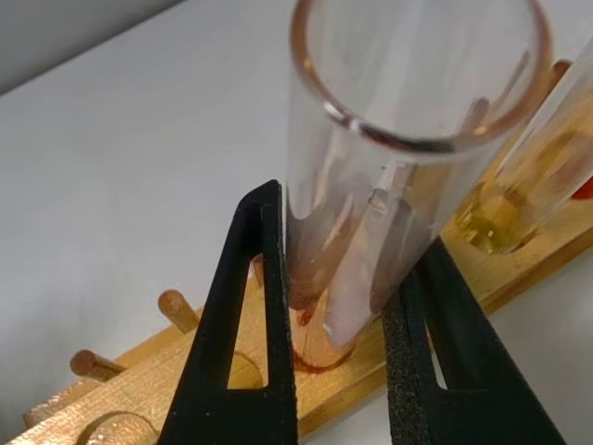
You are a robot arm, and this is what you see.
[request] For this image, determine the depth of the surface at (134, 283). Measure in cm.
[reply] 26.0 cm
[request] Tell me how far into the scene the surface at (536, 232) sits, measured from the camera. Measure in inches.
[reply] 6.6 in
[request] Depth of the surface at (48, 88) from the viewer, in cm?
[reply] 30.1 cm
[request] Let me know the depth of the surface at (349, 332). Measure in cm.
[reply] 11.7 cm
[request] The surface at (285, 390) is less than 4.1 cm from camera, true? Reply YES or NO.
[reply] NO
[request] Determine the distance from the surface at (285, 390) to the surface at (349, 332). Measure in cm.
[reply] 3.6 cm
